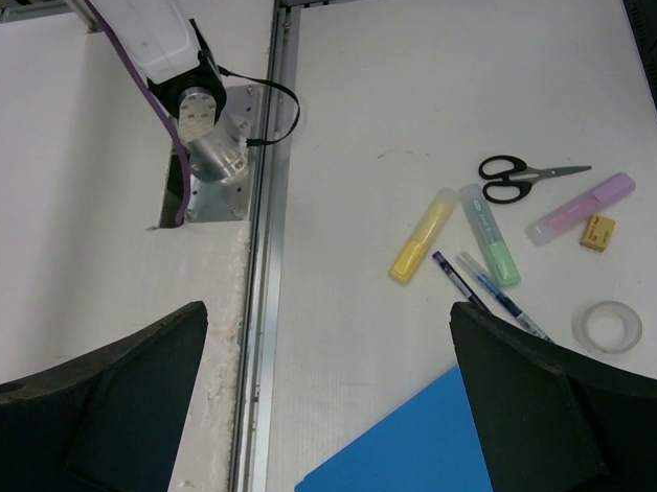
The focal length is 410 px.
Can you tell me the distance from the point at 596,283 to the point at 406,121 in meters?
0.28

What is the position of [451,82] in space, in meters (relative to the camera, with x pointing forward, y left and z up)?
(0.509, -0.153, 0.204)

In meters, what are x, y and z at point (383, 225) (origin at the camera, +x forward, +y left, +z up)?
(0.466, -0.062, 0.024)

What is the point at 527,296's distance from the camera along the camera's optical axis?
0.41 metres

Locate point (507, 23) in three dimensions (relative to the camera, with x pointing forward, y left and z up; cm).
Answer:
(52.0, -23.0, 28.5)

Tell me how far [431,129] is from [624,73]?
0.23 m

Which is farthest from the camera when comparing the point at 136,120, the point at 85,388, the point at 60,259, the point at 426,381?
the point at 136,120

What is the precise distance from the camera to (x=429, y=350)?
16.18 inches

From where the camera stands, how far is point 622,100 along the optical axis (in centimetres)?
45.5

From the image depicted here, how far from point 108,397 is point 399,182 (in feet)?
1.40

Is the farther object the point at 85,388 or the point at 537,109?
the point at 537,109

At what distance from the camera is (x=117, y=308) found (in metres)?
0.50

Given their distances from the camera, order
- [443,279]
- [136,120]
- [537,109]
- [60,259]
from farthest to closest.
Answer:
[136,120]
[60,259]
[537,109]
[443,279]

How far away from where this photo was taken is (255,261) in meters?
0.48

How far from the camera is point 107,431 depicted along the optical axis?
8.4 centimetres

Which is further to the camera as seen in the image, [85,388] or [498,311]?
[498,311]

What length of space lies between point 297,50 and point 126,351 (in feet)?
1.86

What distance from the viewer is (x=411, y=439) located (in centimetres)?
38.1

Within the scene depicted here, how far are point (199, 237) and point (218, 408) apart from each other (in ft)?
0.66

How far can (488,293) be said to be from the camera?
417 mm

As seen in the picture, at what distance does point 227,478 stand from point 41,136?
562mm

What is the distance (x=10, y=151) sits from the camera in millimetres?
623
